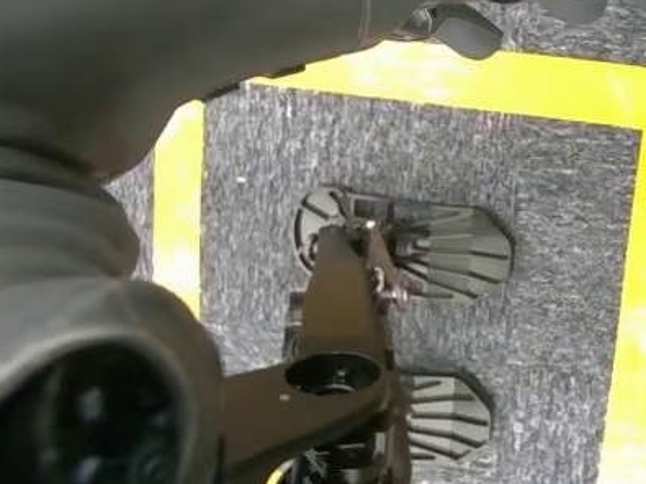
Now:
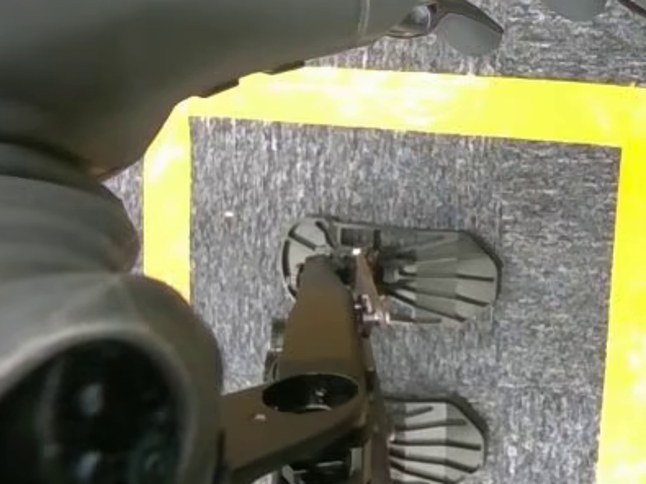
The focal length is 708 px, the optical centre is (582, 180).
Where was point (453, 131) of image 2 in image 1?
[472, 106]
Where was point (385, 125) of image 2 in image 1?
[402, 96]
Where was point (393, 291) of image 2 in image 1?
[405, 265]
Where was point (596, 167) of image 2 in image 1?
[615, 149]
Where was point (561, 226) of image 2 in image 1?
[578, 206]
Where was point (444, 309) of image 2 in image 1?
[456, 285]
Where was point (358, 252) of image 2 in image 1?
[372, 225]
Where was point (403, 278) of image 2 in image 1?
[415, 252]
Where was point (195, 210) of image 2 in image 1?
[207, 174]
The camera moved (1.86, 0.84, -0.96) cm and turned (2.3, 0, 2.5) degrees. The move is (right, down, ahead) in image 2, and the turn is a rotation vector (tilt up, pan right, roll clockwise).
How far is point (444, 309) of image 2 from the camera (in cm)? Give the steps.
Match in image 1: (456, 285)
Lens distortion: small
Corrected for the turn = (456, 285) rotated by (-2.3, 0, -2.5) degrees = (460, 320)
Shift in x = 460 − 444 = 16 px
Pixels from centre = 460 − 582 = -122 px
Depth = (focal length × move right − pixels from centre × move ahead) / shift = (708 × 1.86 − (-122) × (-0.96)) / 16 = (1316.88 − 117.12) / 16 = 1199.76 / 16 = 75.0 cm
